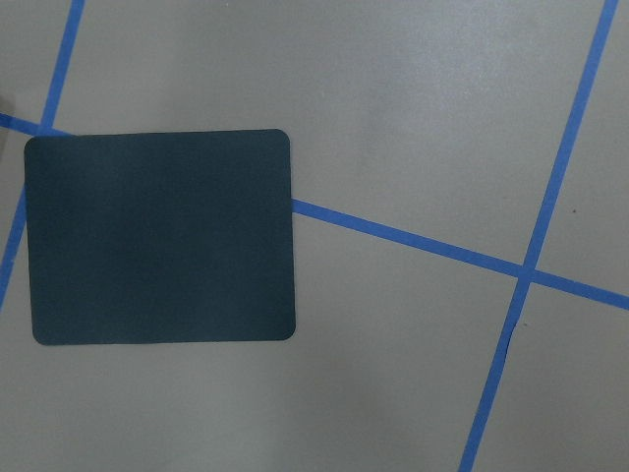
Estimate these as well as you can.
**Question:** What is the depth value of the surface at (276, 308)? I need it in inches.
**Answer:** about 14.0 inches

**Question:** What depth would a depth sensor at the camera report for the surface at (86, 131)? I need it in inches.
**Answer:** about 13.9 inches

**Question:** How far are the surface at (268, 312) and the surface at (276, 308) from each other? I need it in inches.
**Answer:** about 0.3 inches

